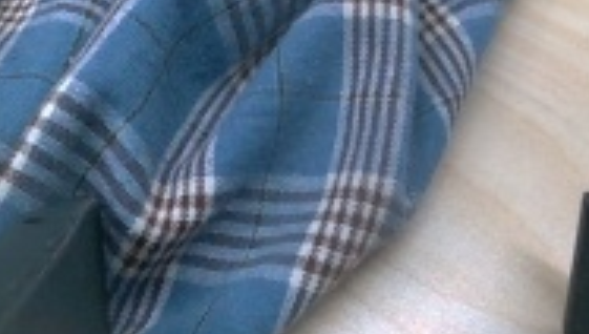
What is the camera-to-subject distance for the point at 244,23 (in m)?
0.113

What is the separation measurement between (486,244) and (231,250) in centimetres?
4.2

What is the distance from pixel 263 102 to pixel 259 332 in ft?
0.115

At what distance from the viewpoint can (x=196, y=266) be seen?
0.104m

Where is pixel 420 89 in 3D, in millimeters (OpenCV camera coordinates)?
(21, -13, 117)

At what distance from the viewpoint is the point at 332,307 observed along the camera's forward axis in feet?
0.351

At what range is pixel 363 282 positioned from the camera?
10.9cm

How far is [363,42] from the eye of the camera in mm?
110

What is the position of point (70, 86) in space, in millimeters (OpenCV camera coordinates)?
(-32, -11, 98)

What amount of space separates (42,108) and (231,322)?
41 millimetres

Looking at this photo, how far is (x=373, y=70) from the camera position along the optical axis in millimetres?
109

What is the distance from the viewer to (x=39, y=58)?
104 mm

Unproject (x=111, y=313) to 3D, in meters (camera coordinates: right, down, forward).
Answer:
(-0.028, 0.022, 0.101)

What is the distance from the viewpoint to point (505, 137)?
0.123m

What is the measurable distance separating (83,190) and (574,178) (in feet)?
0.266

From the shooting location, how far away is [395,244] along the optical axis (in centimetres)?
11.2

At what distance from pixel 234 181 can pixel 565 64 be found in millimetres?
69
